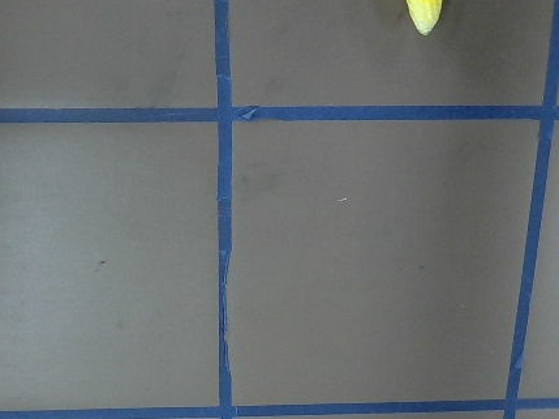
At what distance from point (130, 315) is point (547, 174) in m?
0.333

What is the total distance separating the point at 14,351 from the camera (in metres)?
0.457

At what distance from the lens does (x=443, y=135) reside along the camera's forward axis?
1.476ft

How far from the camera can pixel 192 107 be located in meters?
0.429

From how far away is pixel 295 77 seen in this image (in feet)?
1.415

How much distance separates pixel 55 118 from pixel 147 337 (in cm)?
17.8

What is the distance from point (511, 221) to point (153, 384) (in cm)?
30.6

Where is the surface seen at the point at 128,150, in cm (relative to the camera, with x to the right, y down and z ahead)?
(-10.8, -4.2, 43.2)

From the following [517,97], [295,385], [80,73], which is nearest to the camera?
[80,73]

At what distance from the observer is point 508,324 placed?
48.9 cm

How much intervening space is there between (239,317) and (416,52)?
9.20 inches

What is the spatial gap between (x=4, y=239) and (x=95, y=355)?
0.113 m

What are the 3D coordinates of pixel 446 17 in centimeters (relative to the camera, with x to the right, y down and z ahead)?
(11.5, -13.2, 43.2)

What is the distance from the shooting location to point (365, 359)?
485mm

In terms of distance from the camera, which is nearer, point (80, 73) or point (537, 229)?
point (80, 73)

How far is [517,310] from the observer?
0.487m

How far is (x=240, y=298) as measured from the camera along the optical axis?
18.27 inches

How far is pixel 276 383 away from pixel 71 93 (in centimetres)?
27.1

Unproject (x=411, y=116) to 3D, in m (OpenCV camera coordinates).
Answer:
(0.094, -0.066, 0.445)

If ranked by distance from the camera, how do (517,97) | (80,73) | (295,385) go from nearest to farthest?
(80,73) < (517,97) < (295,385)

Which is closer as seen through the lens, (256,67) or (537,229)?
(256,67)

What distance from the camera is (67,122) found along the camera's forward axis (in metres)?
0.423

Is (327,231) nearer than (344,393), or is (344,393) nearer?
(327,231)
